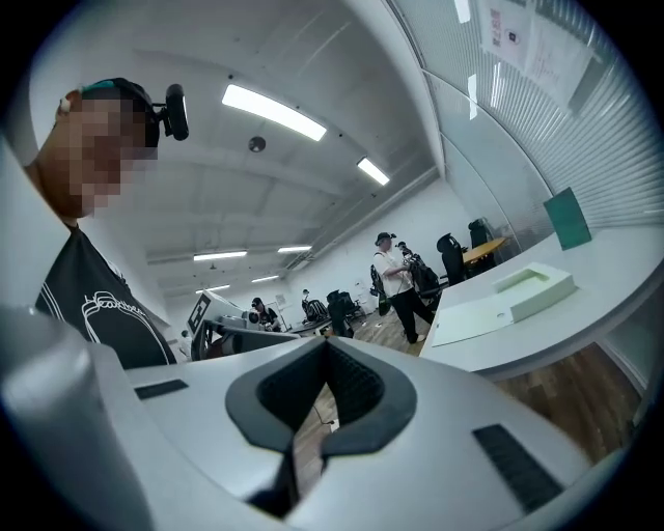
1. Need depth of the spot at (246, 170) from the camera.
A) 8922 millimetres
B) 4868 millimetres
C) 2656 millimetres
C) 2656 millimetres
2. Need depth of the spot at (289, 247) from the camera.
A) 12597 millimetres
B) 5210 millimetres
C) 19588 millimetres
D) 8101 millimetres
B) 5210 millimetres
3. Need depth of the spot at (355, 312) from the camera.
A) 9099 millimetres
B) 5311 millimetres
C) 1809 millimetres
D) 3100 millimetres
B) 5311 millimetres
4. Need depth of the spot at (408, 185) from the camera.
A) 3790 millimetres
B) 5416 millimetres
A) 3790 millimetres
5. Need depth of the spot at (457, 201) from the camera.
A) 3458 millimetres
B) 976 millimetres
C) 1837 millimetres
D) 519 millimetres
A) 3458 millimetres
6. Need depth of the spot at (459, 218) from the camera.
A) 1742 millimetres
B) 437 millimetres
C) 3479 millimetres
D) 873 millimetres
C) 3479 millimetres
